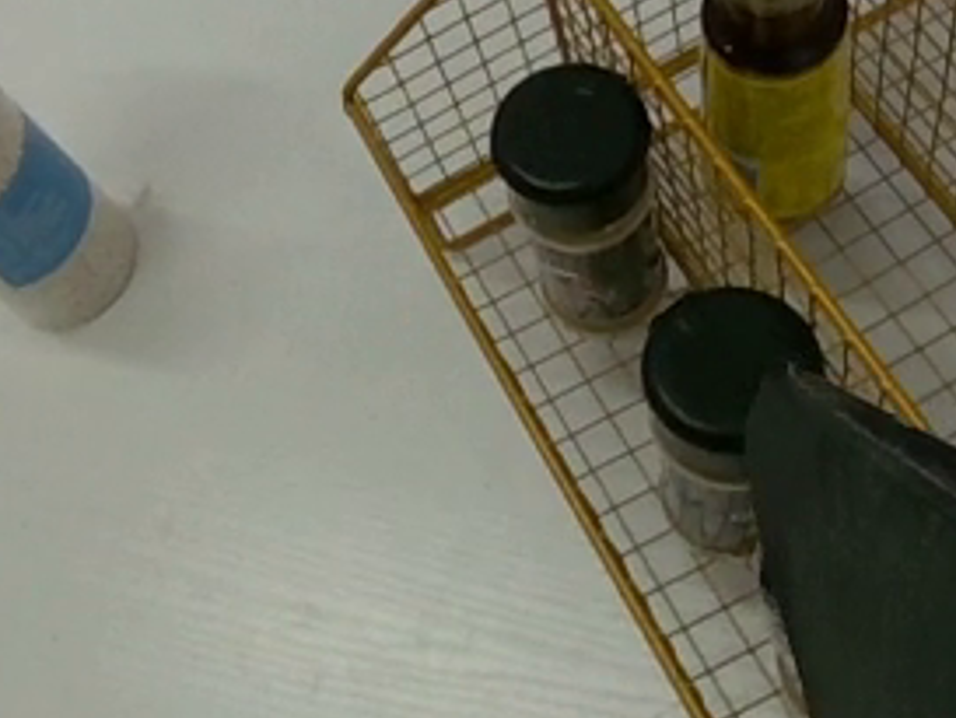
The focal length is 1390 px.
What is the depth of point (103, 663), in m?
0.477
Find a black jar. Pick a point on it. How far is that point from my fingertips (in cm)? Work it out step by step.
Where the fingertips would meet: at (327, 395), depth ≈ 14.9 cm
Black jar: at (569, 145), depth ≈ 35.1 cm
Forward = object depth − fingertip depth = 35.1 − 14.9 = 20.2 cm
Right of the fingertips ≈ 6.1 cm
Down from the fingertips ≈ -3.5 cm
Total distance = √(forward² + right² + down²) = √(20.2² + 6.1² + (-3.5)²) = 21.4 cm
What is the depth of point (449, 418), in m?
0.480
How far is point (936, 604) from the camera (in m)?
0.101
